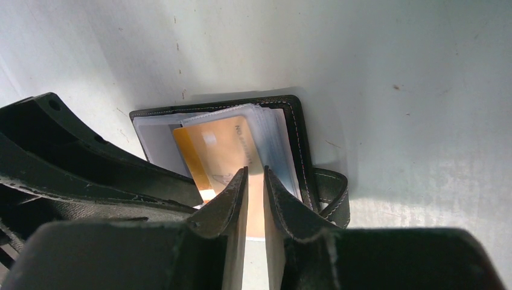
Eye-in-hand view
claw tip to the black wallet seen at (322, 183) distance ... 3.8 centimeters.
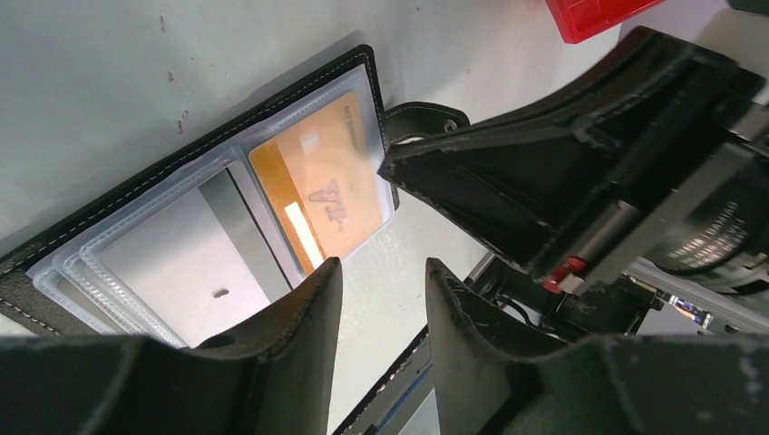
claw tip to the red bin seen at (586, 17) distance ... 23.0 centimeters.
